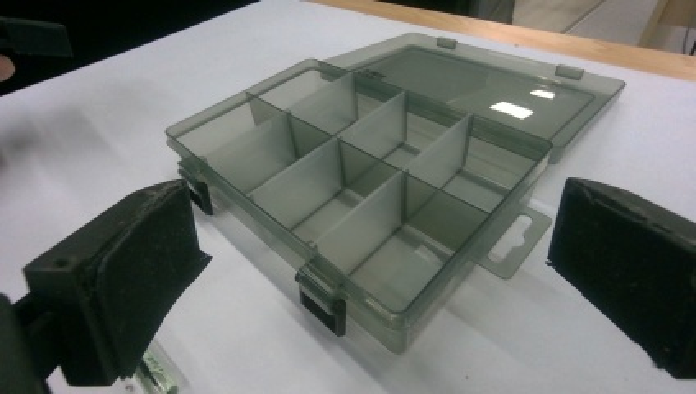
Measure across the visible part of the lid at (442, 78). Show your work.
Real size ≈ 23.4 cm
Opposite edges: (352, 52), (588, 121)
Size in pixels = √((588 − 352)² + (121 − 52)²) = 246 px
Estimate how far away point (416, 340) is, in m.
0.16
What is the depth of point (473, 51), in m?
0.36
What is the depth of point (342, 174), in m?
0.23
